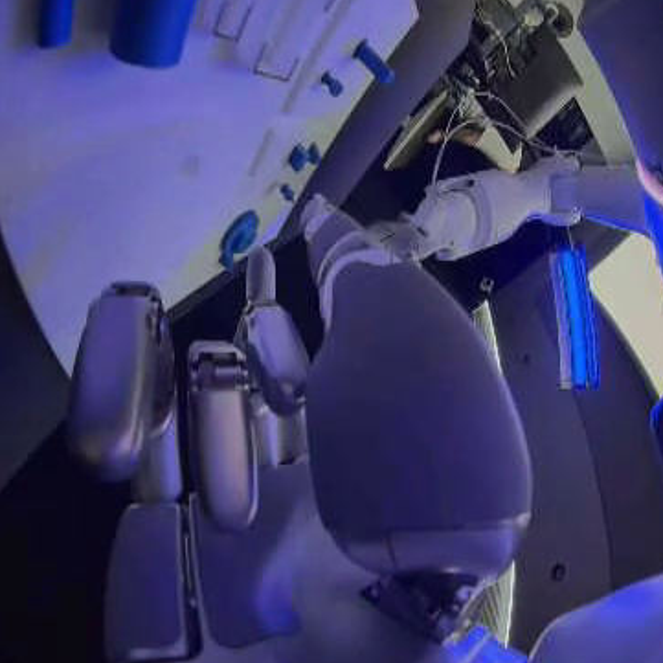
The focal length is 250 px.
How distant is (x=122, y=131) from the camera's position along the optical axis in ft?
0.28

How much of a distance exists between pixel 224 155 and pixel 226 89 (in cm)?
5.6

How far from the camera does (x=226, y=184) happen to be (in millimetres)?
209

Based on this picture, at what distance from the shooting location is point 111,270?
0.475 feet

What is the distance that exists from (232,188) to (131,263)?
115mm

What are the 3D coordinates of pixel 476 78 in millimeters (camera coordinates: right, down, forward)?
(530, -704, 607)

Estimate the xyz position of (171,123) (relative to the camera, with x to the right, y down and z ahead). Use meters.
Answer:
(-0.097, -0.102, 0.110)

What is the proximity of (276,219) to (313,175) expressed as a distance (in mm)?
88

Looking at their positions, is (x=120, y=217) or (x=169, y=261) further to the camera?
(x=169, y=261)

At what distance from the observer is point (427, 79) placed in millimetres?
432

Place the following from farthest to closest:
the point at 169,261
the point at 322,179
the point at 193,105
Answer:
the point at 322,179
the point at 169,261
the point at 193,105

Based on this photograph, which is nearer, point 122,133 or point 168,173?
point 122,133

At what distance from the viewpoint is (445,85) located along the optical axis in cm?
118.4

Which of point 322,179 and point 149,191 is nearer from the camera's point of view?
point 149,191

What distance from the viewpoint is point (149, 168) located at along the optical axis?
0.12 m

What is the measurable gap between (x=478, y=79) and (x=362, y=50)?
0.81 meters

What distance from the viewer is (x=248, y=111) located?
0.517 feet

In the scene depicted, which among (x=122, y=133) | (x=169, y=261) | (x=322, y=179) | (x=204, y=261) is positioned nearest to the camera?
(x=122, y=133)

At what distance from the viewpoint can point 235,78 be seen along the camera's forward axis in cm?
12.3

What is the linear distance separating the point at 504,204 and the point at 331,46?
0.35 m

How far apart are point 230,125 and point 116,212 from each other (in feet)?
0.33

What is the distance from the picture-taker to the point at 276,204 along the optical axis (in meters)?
0.35

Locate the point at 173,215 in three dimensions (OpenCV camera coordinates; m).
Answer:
(-0.134, -0.078, 0.174)
